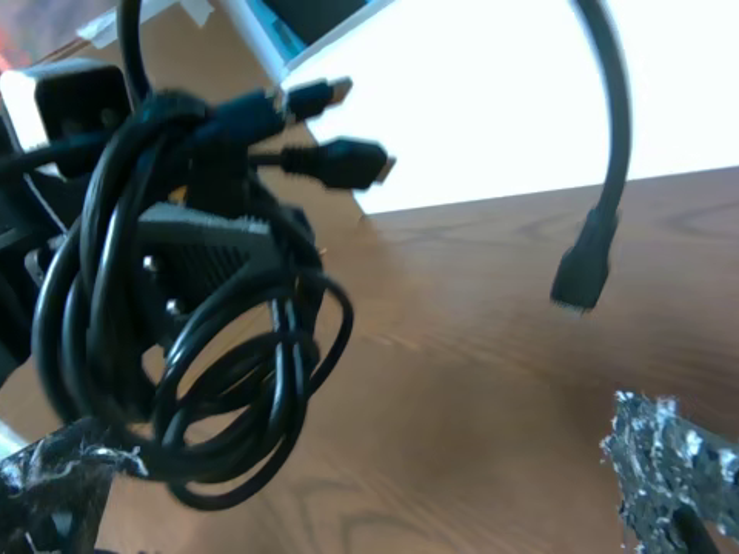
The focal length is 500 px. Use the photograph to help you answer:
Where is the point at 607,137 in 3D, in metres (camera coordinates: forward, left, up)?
(0.667, -0.312, 0.183)

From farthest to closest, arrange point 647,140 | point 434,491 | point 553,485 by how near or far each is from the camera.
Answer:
point 647,140 > point 434,491 > point 553,485

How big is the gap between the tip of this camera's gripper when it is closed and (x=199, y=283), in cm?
13.6

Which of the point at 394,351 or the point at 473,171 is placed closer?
the point at 394,351

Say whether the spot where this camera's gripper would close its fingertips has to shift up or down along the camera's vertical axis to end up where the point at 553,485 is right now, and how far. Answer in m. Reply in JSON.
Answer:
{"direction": "down", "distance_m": 0.131}

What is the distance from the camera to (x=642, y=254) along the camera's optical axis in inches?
21.92

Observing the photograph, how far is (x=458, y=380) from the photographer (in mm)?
555

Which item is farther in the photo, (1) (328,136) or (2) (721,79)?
(1) (328,136)

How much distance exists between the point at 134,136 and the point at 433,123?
0.77 meters

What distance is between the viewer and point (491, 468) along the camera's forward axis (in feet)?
1.45

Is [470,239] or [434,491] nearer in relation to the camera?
[434,491]

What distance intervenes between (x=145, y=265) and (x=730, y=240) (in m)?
0.54

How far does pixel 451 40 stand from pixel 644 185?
33.2 cm

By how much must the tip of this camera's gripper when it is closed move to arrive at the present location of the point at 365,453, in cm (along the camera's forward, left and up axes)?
(44.8, 0.0, -15.7)

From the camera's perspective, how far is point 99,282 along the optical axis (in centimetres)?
13.8

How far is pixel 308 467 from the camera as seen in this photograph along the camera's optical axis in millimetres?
574

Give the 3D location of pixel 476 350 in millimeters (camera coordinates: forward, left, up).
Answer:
(580, -122, -84)

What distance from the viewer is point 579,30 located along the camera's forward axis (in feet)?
1.97

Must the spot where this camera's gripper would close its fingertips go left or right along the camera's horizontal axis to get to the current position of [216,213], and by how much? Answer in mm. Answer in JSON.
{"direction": "left", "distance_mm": 54}

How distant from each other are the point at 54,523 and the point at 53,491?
0.01 meters

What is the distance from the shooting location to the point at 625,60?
0.59m

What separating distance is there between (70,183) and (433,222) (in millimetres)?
764

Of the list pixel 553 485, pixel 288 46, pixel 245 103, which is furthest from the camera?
pixel 288 46

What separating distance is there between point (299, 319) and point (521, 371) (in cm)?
38.1

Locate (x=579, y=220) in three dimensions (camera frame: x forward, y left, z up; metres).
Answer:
(0.675, -0.279, 0.075)

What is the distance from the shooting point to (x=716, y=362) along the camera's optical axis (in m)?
0.41

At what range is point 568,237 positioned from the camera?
25.83 inches
